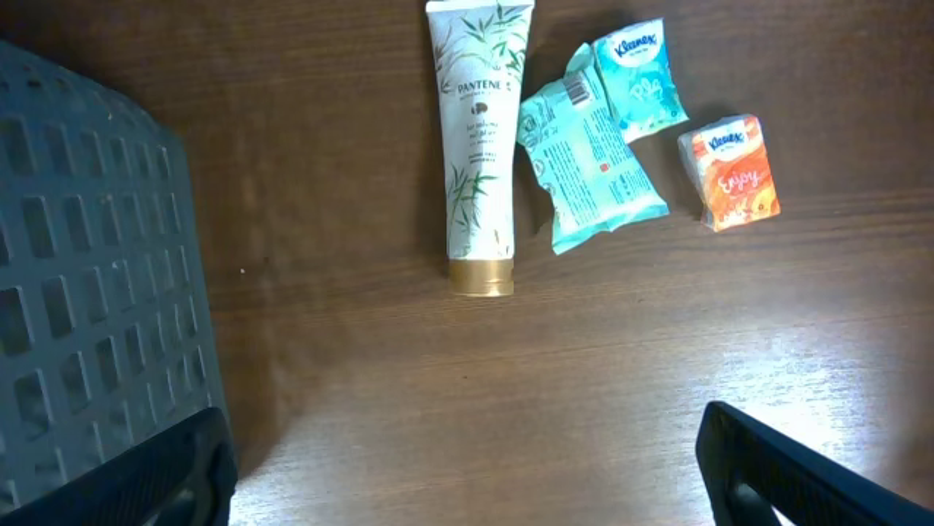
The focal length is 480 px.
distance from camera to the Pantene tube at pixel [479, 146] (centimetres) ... 32
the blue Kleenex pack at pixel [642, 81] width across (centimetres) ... 5
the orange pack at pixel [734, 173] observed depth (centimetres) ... 34
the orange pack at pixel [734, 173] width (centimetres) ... 5
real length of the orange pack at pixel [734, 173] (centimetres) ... 8
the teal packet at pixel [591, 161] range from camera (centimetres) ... 33
